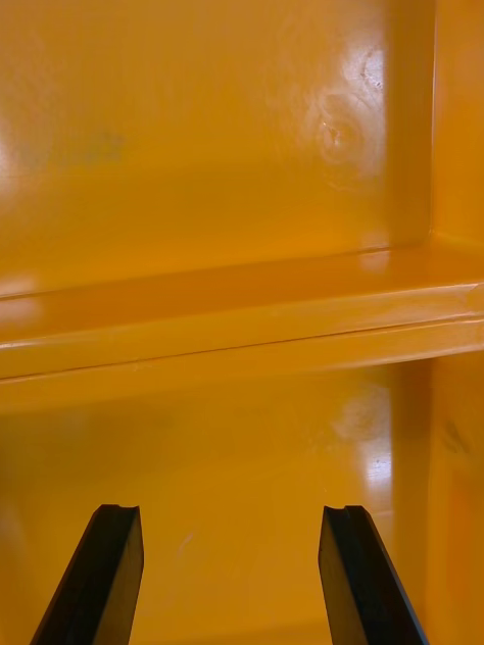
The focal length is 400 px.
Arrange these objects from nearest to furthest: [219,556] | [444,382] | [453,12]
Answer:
1. [453,12]
2. [444,382]
3. [219,556]

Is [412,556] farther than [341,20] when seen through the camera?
Yes

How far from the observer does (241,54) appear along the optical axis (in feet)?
0.60

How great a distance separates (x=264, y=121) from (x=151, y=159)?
0.06 metres

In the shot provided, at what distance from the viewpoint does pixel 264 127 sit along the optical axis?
19.4 cm

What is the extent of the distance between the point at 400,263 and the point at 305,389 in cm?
9.0

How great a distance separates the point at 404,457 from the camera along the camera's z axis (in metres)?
0.26

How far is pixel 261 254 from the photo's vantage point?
213 mm

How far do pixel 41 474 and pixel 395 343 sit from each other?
0.22 meters

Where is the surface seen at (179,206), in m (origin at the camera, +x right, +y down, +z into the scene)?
(-0.032, -0.058, 0.202)

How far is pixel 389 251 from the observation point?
0.22 meters

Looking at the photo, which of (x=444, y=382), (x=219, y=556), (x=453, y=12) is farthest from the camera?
(x=219, y=556)

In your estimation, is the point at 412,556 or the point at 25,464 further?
the point at 412,556

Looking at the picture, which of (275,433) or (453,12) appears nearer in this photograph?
(453,12)

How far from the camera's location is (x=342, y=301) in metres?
0.16

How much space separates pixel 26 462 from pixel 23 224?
0.14 metres

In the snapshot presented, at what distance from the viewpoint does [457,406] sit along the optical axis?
0.23 m

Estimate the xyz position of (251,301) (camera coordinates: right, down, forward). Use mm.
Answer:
(4, -8, 163)

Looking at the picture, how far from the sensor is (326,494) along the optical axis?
26.3 cm

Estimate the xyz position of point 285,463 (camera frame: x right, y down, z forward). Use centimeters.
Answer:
(2.7, 8.9, 25.3)

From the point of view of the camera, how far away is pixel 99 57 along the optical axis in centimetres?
18.0

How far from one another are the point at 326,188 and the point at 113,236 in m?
0.11

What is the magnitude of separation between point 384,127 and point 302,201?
0.05m
